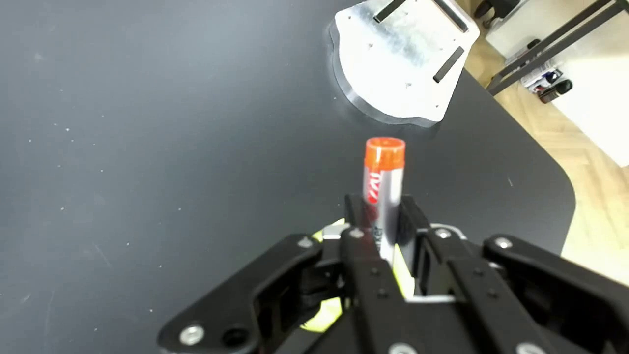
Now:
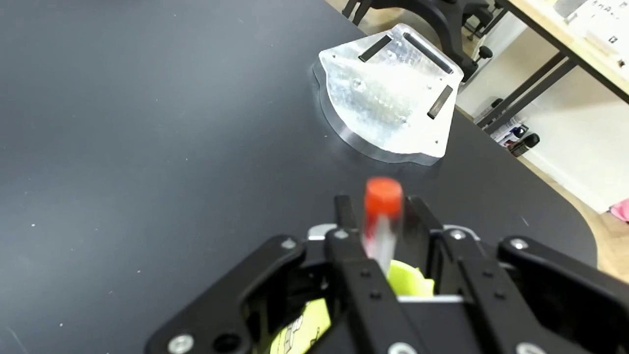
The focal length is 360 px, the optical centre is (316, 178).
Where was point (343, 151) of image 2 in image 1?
[349, 111]
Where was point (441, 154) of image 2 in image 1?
[439, 118]
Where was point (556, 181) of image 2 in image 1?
[582, 130]
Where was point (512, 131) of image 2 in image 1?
[544, 75]
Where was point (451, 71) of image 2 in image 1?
[467, 29]
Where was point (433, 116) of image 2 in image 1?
[438, 79]
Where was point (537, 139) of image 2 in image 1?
[570, 86]
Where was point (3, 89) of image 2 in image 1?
[65, 54]
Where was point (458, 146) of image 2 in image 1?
[460, 108]
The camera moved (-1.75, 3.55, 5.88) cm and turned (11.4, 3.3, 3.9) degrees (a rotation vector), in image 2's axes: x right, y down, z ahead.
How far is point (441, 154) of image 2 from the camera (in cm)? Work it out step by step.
Match in image 1: (439, 118)
Lens distortion: small
With the camera's turn undone = (439, 118) rotated by (-11.4, -3.3, -3.9) degrees = (413, 183)
Parallax in y = 183 − 154 = 29 px
Pixels from centre = 183 − 178 = 5 px
Depth = (focal length × move down − pixels from centre × move ahead) ÷ parallax = (360 × 3.55 − 5 × 5.88) ÷ 29 = (1278 − 29.4) ÷ 29 = 1248.6 ÷ 29 = 43.1 cm
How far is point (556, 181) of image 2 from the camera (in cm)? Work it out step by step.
Match in image 1: (582, 130)
Lens distortion: small
With the camera's turn undone = (582, 130) rotated by (-11.4, -3.3, -3.9) degrees = (547, 186)
Parallax in x = 547 − 556 = -9 px, too small to triangulate
Depth ≈ 219.5 cm
